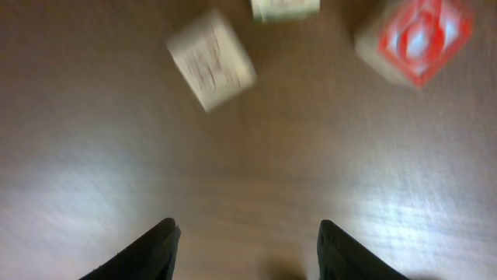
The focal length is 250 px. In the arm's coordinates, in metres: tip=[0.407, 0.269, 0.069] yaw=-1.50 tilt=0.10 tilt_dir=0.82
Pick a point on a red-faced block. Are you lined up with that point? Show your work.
Red-faced block: pixel (415, 34)
Where the gripper would land: (254, 152)
Offset right in the picture ≈ 0.070 m
Offset up in the picture ≈ 0.071 m
Picture right, in the arm's axes = (cos(yaw), sin(yaw)) = (cos(-1.50), sin(-1.50)) = (0.071, -0.997)
Picture up, in the arm's axes = (-sin(yaw), cos(yaw)) = (0.997, 0.071)
Move = offset right × picture right + offset up × picture up = 0.070 × (0.071, -0.997) + 0.071 × (0.997, 0.071) = (0.076, -0.065) m
Target = tip + move = (0.407, 0.269) + (0.076, -0.065) = (0.483, 0.204) m
Length of the move = √(0.076² + (-0.065)²) = 0.100 m
Lined up (within 0.02 m)? 0.100 ≥ 0.02, so no
